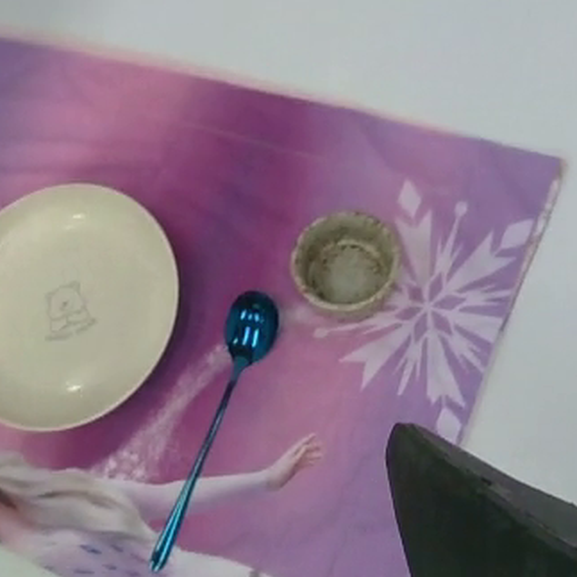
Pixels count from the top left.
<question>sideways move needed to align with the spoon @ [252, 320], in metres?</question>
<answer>It's 0.046 metres right.</answer>
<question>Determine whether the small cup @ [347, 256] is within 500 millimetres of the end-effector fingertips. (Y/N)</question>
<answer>Y</answer>
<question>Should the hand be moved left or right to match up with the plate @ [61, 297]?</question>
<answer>That's left.</answer>
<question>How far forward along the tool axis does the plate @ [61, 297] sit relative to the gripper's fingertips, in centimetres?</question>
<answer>Around 30.9 centimetres to go.</answer>
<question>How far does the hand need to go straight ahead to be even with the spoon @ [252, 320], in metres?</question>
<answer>0.250 metres ahead.</answer>
